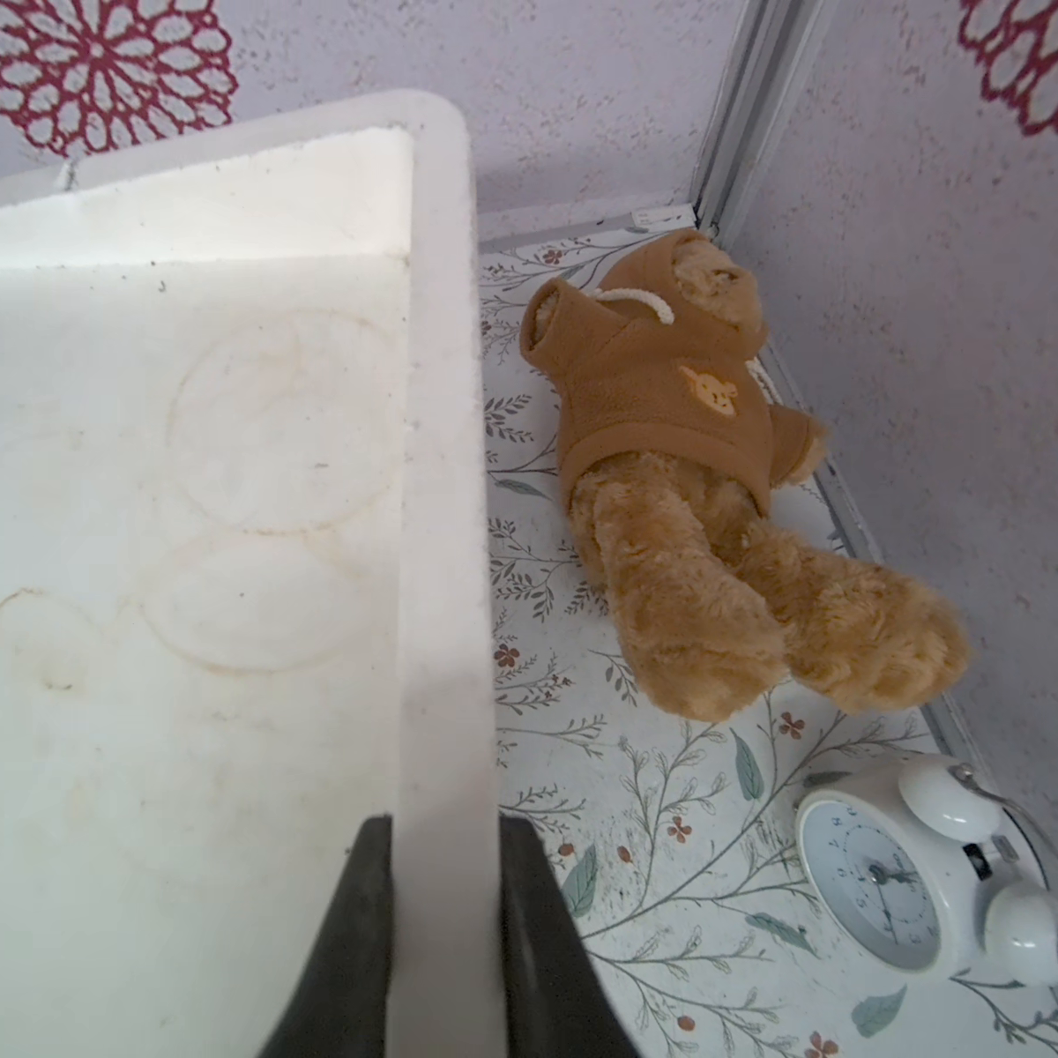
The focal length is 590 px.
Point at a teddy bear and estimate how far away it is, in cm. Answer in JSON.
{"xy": [734, 607], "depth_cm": 24.0}
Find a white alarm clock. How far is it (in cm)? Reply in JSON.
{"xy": [917, 850], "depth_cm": 23.9}
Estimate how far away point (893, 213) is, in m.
0.37
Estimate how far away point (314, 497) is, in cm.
13.4
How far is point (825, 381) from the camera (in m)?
0.45
